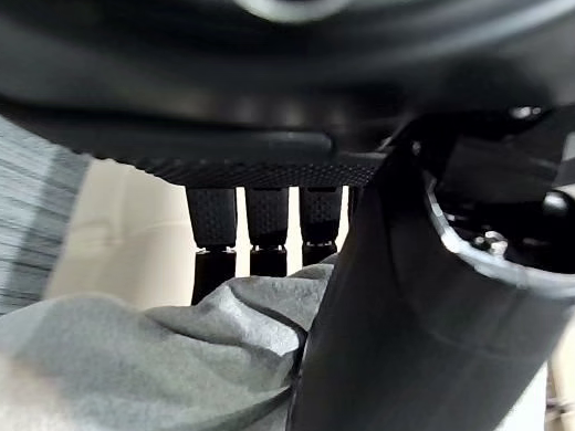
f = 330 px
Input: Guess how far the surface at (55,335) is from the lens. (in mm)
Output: About 112 millimetres.
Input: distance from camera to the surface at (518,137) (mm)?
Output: About 59 millimetres.
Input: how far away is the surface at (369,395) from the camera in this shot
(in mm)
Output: About 73 millimetres.
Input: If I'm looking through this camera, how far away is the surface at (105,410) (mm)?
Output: About 97 millimetres.
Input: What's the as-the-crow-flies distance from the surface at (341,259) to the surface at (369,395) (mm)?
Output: About 31 millimetres.
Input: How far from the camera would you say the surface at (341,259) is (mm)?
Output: About 81 millimetres.
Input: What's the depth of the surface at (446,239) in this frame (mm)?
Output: About 57 millimetres.
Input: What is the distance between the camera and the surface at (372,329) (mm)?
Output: About 71 millimetres.
